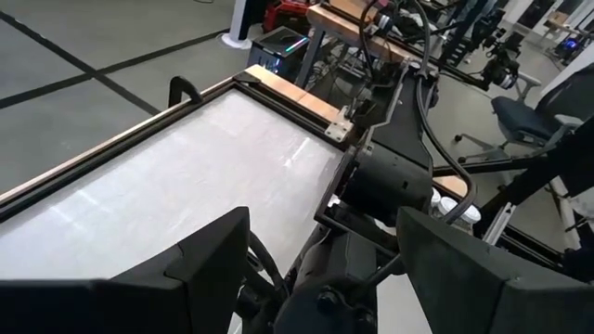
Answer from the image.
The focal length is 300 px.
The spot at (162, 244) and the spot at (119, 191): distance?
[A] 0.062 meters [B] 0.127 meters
B
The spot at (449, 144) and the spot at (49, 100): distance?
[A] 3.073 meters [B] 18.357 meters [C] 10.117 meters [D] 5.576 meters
A
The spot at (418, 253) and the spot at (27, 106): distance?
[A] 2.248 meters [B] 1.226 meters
A
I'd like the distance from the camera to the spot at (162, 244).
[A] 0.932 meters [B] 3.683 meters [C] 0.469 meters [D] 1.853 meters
C
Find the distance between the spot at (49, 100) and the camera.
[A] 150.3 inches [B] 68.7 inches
B
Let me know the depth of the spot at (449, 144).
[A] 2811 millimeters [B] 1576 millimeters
A
